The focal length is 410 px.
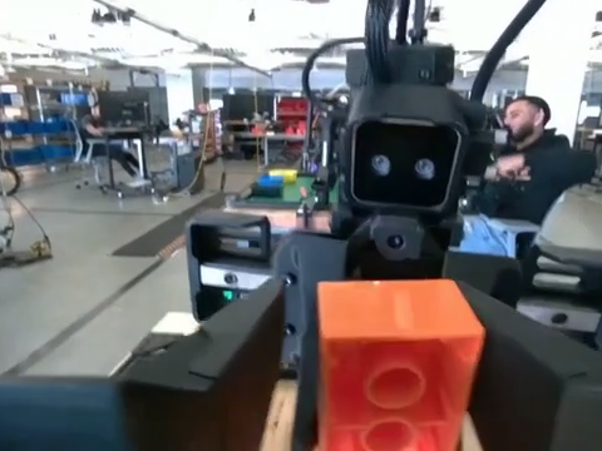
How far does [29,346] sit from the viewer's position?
7.261ft

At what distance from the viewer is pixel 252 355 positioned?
0.238 feet

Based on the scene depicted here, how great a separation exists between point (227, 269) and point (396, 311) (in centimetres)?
13.0

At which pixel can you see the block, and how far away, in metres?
[398,363], 0.077 metres

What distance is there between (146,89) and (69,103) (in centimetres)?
87.3

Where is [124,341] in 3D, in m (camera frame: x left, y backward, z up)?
(0.945, -2.250, -0.626)

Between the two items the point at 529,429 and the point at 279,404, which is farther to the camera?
the point at 279,404

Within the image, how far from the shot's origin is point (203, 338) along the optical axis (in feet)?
0.238

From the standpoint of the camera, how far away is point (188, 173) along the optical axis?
17.805 feet

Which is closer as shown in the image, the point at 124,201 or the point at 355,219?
the point at 355,219

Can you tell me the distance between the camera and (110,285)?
2.932 m

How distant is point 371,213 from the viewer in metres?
0.180

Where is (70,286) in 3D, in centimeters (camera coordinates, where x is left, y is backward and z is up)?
(158.9, -292.1, -42.3)

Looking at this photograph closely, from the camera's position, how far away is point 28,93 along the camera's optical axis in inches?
189.24

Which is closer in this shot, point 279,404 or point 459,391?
point 459,391

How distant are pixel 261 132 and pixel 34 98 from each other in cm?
258.1

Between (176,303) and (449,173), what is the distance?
2.686m

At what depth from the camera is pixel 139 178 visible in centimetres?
548.8
